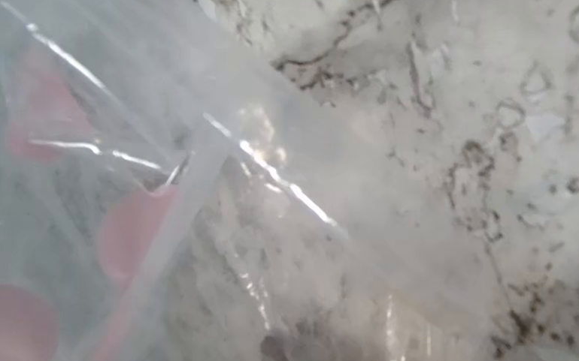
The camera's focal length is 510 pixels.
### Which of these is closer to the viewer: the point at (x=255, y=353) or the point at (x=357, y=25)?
point at (x=357, y=25)

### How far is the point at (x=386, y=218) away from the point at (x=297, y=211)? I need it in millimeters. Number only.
27

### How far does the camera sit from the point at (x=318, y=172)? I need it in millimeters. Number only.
117

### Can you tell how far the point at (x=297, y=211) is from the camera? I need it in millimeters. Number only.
126

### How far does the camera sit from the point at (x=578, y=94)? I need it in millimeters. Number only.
70

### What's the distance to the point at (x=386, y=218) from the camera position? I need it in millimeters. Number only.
105

